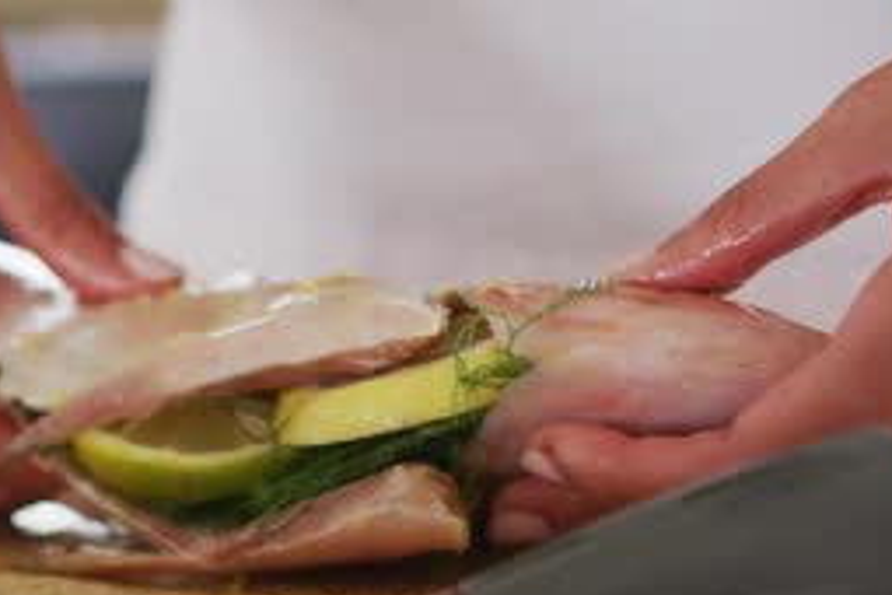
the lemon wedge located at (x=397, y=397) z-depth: 0.718 m
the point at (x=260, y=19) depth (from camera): 1.031 m
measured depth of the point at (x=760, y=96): 0.937 m
